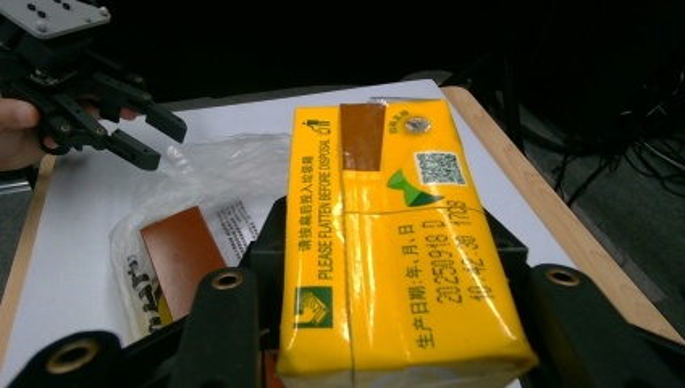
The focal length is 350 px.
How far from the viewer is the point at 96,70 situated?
0.31 m

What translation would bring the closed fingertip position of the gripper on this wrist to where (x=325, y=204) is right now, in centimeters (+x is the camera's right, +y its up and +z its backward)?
(-1.3, 0.4, 3.2)

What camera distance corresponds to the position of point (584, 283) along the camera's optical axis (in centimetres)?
6.5

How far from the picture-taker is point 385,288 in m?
0.07

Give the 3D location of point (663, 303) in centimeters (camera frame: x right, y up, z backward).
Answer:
(97.5, -33.1, -106.0)

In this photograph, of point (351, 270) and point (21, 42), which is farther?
point (21, 42)

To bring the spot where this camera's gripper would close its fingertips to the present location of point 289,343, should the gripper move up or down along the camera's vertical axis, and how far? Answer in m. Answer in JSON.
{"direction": "down", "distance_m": 0.020}

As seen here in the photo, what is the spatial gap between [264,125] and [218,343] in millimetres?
423

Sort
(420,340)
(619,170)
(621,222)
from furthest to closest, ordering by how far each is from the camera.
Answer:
(619,170), (621,222), (420,340)

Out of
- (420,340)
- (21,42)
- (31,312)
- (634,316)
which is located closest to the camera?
(420,340)

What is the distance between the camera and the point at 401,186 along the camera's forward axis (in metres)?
0.08

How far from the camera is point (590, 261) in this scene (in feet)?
1.24

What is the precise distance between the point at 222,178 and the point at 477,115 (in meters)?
0.38

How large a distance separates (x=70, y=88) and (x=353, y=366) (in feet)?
1.16

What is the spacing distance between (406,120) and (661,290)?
1.43m

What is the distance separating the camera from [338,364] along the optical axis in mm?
61

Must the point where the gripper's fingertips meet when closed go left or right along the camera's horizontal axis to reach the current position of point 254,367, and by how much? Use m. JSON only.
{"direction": "left", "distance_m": 0.021}

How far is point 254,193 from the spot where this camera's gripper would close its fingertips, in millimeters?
271

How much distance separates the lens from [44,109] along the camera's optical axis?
0.27 m

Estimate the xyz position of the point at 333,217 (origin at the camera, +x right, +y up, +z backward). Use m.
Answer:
(-0.002, -0.005, -0.078)

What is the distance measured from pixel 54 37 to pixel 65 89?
4.5cm

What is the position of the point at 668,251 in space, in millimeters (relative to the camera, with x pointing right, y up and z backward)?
(1103, -193, -1180)

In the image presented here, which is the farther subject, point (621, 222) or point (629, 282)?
point (621, 222)

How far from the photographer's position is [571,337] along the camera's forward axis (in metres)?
0.05

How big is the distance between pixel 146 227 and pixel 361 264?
0.27 meters

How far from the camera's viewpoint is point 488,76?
54.75 inches

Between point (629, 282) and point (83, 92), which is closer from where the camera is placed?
point (83, 92)
